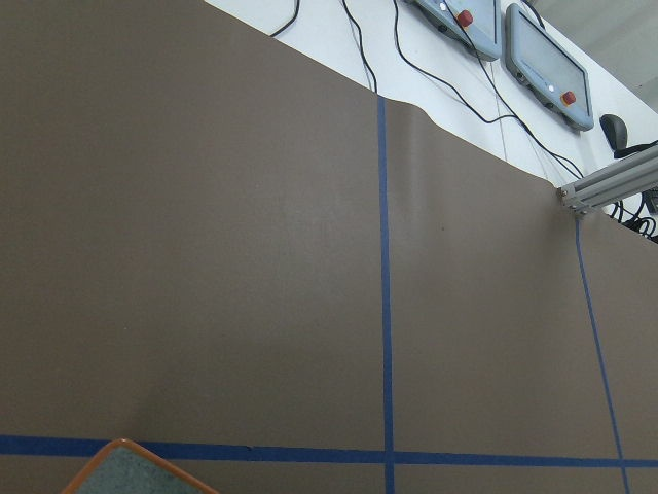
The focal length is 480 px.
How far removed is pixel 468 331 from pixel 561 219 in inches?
12.65

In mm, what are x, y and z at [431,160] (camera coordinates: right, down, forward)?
(126, -110, 589)

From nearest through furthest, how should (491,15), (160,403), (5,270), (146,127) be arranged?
(5,270), (160,403), (146,127), (491,15)

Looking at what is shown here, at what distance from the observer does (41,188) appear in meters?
0.32

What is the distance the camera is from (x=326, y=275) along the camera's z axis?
1.442ft

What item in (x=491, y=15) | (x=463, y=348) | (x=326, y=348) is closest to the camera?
(x=326, y=348)

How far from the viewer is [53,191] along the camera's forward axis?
328 mm

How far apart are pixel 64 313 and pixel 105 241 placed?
0.06m

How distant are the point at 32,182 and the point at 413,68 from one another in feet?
2.22

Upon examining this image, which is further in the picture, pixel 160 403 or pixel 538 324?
pixel 538 324

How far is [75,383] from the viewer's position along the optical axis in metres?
0.30

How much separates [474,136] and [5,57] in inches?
29.15

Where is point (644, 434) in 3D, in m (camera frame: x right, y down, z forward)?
(0.449, 0.265, 0.676)

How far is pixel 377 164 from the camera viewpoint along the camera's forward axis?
53.1 cm

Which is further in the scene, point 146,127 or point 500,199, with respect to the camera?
point 500,199

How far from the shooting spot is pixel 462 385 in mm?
495

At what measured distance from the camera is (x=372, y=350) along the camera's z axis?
1.452 feet

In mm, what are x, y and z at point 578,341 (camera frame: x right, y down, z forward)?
(341, 126, 652)

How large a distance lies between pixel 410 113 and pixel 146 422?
45.0 centimetres

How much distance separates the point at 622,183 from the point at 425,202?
34.3 cm

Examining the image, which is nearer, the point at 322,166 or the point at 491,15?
the point at 322,166

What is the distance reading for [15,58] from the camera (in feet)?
1.12

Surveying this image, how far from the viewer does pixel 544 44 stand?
1.15 metres
